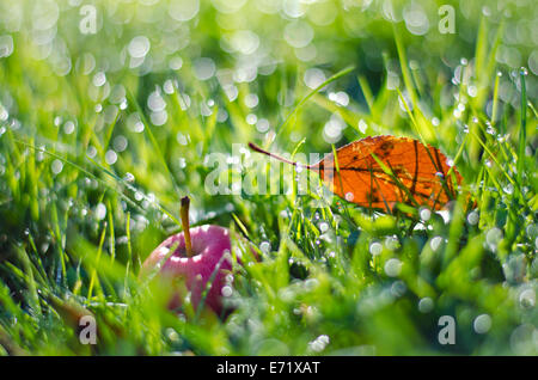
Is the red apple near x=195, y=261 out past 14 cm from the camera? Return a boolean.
True
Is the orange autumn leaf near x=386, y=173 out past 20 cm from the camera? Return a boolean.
True
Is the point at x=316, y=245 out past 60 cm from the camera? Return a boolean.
False
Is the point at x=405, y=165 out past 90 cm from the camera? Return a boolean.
False
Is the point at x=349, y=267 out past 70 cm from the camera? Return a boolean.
False
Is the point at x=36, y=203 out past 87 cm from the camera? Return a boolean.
False
